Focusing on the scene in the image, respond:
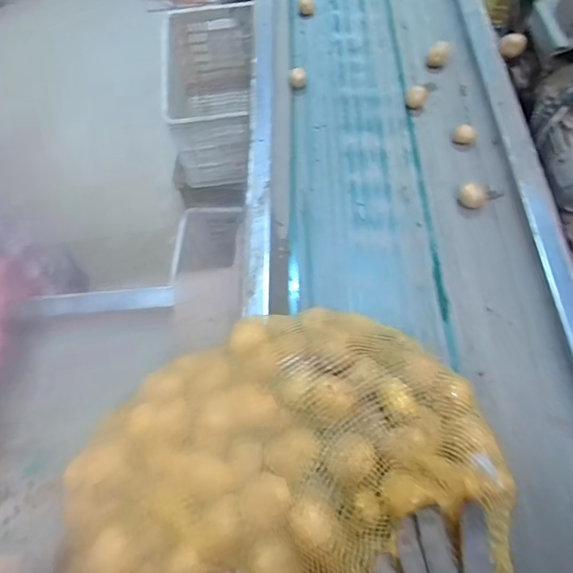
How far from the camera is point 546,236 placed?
68.7 cm

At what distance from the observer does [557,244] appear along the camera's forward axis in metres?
0.683

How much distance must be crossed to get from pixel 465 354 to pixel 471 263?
15.2 cm

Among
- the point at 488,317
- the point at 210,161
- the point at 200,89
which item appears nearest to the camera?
the point at 488,317

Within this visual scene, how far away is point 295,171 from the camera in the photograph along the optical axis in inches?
32.54

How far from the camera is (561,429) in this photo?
58.6cm

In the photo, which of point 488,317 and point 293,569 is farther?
point 488,317

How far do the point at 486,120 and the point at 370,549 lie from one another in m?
0.743

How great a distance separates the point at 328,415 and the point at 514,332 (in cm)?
34.7

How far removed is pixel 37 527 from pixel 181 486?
0.418 metres

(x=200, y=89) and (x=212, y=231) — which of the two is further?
(x=200, y=89)

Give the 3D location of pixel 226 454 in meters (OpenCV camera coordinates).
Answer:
(-0.069, 0.193, 0.515)

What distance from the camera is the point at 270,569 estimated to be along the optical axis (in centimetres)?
44.4

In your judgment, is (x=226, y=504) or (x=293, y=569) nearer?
(x=293, y=569)

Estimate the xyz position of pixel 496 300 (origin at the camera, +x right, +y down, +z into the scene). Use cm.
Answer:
(32.3, 2.2, 68.7)

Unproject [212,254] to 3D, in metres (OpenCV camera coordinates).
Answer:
(-0.240, -0.104, 1.452)

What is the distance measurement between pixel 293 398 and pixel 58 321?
1.858 ft

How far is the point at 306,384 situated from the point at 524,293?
39.6cm

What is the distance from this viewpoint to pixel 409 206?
78.7 centimetres

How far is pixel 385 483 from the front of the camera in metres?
0.452

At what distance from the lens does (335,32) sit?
99.6cm

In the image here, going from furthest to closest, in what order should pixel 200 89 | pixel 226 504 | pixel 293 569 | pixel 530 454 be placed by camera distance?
pixel 200 89
pixel 530 454
pixel 226 504
pixel 293 569

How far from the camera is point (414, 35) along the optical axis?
3.229ft
